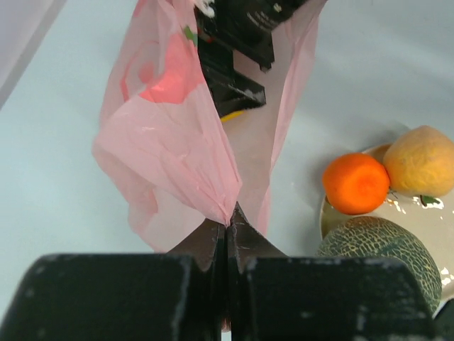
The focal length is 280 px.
For the fingers to line up with the yellow-orange fruit seen at (423, 161), the hand should shift 0.203 m right.
For the fingers to line up with the melon seen at (379, 248), the hand should shift 0.144 m right.
For the fingers to line up with the plate seen at (408, 213), the hand should shift 0.232 m right.
In the pointing direction, the distance still to close between the jaws and the plate seen at (408, 213) is 0.097 m.
The remaining forward travel before the fingers are even with the yellow-orange fruit seen at (423, 161) is 0.104 m.
The gripper's remaining advance to be level with the melon seen at (379, 248) is 0.024 m.
